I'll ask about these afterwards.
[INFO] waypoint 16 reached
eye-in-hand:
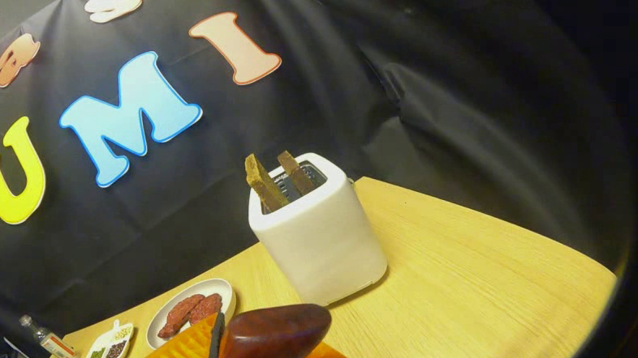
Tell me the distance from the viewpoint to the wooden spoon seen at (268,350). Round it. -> 0.06 m
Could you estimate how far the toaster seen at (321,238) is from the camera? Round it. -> 0.27 m
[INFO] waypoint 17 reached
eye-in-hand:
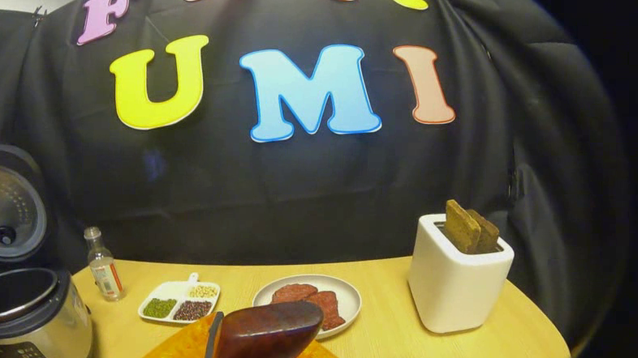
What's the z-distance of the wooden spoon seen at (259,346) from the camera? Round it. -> 0.05 m
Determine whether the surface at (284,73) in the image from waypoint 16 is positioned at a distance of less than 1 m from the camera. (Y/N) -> Y
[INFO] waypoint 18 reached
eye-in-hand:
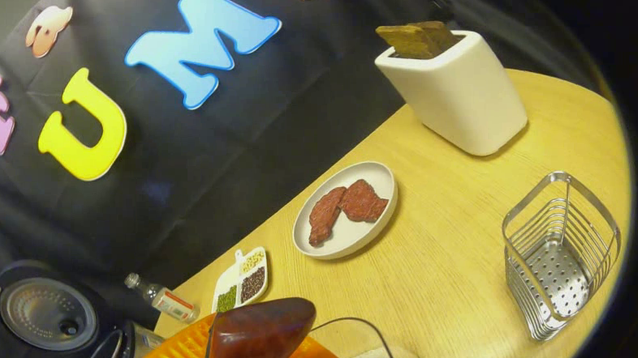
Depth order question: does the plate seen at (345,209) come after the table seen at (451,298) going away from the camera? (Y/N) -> Y
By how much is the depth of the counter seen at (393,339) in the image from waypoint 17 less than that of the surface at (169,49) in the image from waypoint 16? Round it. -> 0.22 m
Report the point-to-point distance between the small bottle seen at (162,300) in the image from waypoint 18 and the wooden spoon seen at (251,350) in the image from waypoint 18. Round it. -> 0.58 m
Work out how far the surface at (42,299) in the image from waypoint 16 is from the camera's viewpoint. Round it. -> 0.37 m
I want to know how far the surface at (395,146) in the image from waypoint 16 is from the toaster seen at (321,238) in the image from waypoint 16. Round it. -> 0.59 m
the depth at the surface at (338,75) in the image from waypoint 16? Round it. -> 0.73 m
